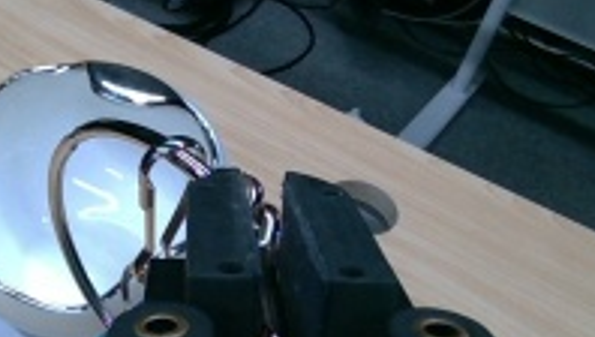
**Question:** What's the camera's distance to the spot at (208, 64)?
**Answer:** The depth is 52.3 centimeters.

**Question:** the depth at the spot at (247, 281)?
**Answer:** Depth: 7.8 centimeters.

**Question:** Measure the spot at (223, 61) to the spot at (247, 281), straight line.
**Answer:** About 46.8 centimeters apart.

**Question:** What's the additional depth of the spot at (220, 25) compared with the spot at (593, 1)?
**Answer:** Looks like 28.4 centimeters.

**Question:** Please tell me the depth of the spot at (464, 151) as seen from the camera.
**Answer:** About 162.1 centimeters.

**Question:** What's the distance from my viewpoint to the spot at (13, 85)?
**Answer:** The spot at (13, 85) sits about 30.0 centimeters away.

